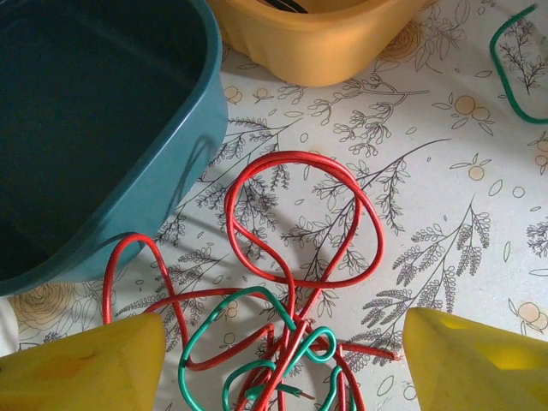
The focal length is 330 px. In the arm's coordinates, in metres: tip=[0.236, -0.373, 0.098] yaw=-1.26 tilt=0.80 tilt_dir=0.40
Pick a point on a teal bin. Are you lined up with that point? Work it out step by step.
Teal bin: pixel (86, 128)
Where the gripper would land if lowered straight down: (295, 326)
Offset right in the image ~ -0.133 m
Offset up in the image ~ 0.120 m
Image right, in the arm's axes = (cos(yaw), sin(yaw)) = (cos(-1.26), sin(-1.26)) = (0.306, -0.952)
Image up, in the arm's axes = (-sin(yaw), cos(yaw)) = (0.952, 0.306)
Move = offset right * image right + offset up * image up = -0.133 * (0.306, -0.952) + 0.120 * (0.952, 0.306) = (0.074, 0.163) m
New position = tip + move = (0.236, -0.373) + (0.074, 0.163) = (0.310, -0.210) m
Length of the move = sqrt(0.074**2 + 0.163**2) = 0.179 m
Lined up (within 0.02 m)? 0.179 >= 0.02, so no
